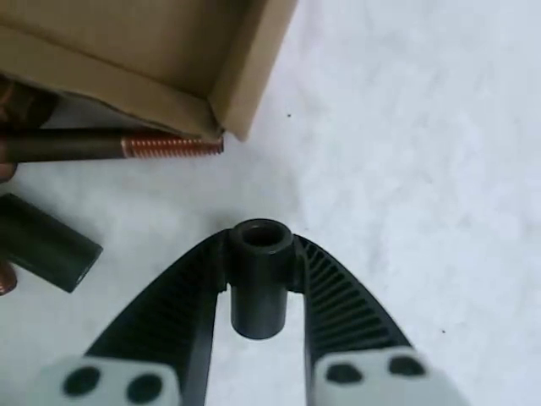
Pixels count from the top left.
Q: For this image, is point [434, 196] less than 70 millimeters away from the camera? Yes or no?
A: No.
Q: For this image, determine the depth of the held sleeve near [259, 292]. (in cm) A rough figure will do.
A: 12 centimeters.
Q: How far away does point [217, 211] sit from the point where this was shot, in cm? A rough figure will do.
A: 14 centimeters.
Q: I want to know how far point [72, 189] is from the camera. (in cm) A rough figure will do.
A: 13 centimeters.
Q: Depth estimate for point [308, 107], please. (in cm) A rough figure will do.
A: 13 centimeters.
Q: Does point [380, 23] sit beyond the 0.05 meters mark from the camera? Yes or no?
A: Yes.
